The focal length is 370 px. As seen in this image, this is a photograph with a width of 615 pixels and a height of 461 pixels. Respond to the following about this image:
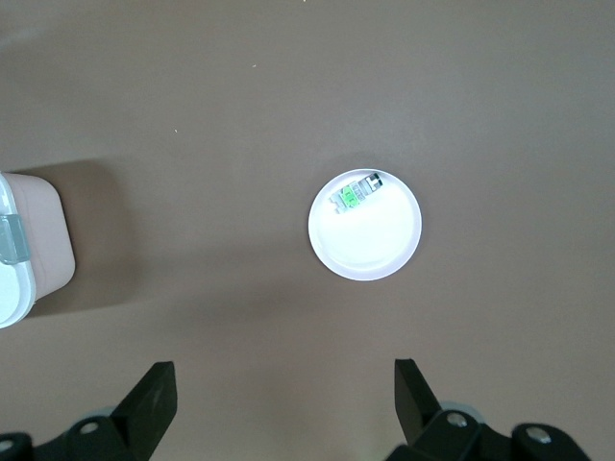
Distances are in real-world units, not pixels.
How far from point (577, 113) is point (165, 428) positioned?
0.712 metres

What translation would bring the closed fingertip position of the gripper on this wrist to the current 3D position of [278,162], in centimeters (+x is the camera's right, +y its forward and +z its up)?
(-4.1, 45.4, 17.5)

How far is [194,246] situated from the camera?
0.642 metres

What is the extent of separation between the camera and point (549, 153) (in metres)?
0.600

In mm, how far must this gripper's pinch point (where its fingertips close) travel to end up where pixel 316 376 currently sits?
540

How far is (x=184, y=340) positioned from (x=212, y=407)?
0.138 metres

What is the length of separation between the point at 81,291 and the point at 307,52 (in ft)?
1.869

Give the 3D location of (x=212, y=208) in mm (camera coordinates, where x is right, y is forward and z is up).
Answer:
(-165, 632, 39)

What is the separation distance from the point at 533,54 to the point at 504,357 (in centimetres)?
50.7

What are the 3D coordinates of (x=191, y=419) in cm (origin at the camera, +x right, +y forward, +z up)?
(-21.9, 68.5, -34.8)

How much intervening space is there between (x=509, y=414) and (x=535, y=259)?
28.5 cm

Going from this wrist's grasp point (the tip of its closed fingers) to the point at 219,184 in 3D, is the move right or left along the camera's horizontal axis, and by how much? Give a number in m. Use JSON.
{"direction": "left", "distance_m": 0.141}

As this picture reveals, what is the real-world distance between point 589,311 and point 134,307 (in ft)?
2.606

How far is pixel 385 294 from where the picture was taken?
0.641m

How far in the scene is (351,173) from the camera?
1.968ft

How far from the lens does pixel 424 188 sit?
61.5cm

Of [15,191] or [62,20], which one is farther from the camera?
[62,20]

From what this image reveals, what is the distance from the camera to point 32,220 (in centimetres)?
53.5

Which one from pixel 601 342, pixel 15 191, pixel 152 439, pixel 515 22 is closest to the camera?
pixel 152 439

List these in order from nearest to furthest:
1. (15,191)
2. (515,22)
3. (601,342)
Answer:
(15,191) < (515,22) < (601,342)

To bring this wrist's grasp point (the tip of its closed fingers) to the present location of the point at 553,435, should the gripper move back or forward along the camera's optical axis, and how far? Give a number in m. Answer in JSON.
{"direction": "back", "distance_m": 0.071}

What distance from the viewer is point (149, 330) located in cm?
66.6

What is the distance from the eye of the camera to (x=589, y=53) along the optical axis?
57.8 cm

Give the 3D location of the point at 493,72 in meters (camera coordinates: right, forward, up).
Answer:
(0.293, 0.587, 0.254)

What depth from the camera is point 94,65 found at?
1.996ft

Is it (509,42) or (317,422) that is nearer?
(509,42)

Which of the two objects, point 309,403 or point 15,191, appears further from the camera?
point 309,403
